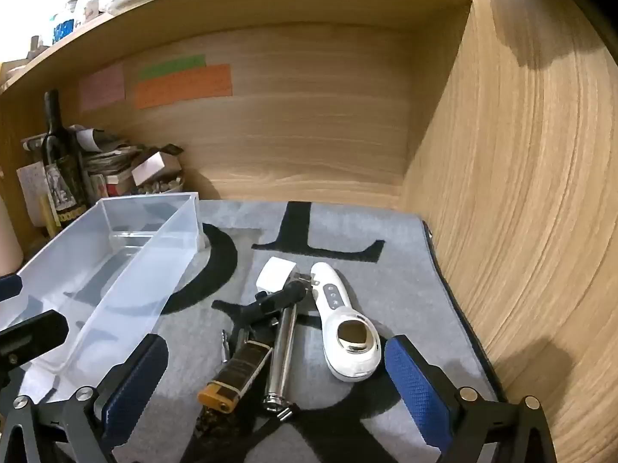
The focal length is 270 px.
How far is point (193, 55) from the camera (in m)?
0.35
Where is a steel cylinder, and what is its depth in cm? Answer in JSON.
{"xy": [282, 354], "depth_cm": 19.7}
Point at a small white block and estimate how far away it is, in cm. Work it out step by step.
Location: (276, 277)
Edge pixels: (261, 270), (287, 281)
Size in pixels = sqrt((287 - 261)**2 + (281 - 270)**2) = 28 px
Physical size ~ 2.8 cm
Distance = focal length * physical size / size in pixels = 270 * 2.8 / 28 = 27.0 cm
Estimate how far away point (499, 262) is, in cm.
16.8
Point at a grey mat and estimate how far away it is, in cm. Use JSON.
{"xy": [346, 452], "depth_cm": 13.7}
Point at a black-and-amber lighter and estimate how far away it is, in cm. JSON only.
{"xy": [235, 375], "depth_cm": 16.3}
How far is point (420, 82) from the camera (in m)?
0.29
